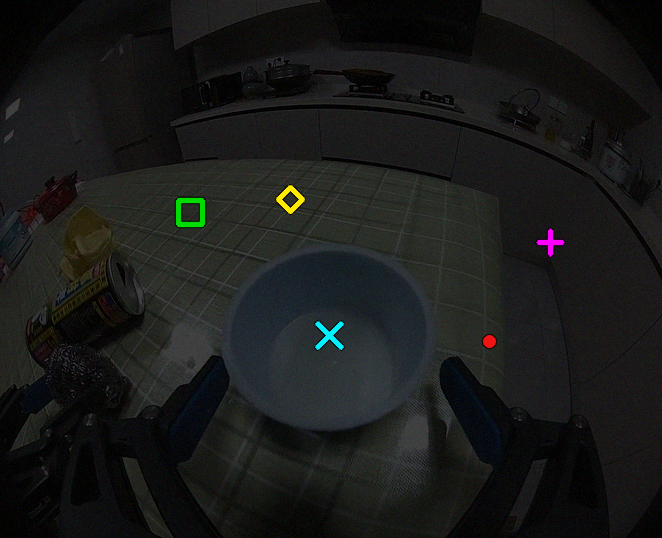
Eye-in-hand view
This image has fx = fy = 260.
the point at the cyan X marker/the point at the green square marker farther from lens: the point at the green square marker
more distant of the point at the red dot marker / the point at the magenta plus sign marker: the point at the magenta plus sign marker
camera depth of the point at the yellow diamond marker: 0.25 meters
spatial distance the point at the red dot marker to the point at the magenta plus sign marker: 1.70 meters
